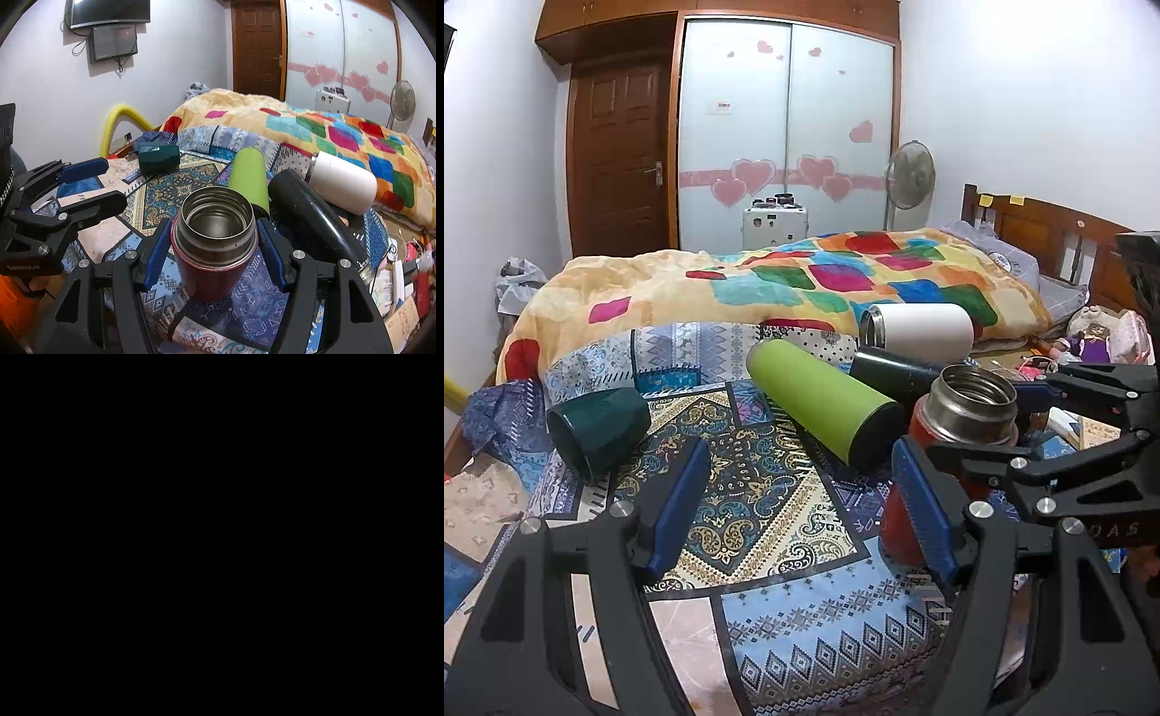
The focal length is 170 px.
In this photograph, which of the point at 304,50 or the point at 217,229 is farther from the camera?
the point at 304,50

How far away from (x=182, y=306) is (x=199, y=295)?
3.8 centimetres

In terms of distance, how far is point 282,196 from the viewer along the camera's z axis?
0.224 meters

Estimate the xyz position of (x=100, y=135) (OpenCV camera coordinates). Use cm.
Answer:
(-85.9, -34.1, 104.3)

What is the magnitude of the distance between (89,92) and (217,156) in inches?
42.22

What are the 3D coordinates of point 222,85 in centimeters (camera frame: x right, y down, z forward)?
(15.1, -153.8, 240.1)

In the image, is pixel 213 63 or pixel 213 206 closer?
pixel 213 206

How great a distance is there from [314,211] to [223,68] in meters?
2.768

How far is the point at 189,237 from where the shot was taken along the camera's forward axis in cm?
9.7

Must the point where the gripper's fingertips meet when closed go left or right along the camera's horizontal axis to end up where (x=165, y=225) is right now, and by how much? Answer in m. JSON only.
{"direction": "left", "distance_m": 0.033}

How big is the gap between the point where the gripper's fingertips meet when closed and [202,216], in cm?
1.3

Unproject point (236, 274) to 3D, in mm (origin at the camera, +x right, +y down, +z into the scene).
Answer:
(16, 65, 104)

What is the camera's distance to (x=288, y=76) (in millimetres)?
1568

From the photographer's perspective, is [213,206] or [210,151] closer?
[213,206]

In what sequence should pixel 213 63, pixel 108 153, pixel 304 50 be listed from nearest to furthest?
1. pixel 108 153
2. pixel 304 50
3. pixel 213 63

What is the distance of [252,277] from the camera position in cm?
17.5

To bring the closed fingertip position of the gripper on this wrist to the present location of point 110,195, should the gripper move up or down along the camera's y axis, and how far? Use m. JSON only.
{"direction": "up", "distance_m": 0.027}

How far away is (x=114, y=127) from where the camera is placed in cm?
112.2

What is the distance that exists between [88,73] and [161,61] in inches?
30.14

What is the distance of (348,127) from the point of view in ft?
2.009

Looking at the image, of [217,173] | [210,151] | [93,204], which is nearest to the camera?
[93,204]

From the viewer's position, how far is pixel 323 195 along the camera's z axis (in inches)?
9.52

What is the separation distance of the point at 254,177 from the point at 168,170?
21.0 cm

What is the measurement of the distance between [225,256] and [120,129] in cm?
142.6

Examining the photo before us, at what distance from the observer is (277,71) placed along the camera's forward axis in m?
2.016

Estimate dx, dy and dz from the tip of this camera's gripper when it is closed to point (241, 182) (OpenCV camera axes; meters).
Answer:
(0.038, -0.035, 0.101)

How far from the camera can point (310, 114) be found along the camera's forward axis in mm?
773
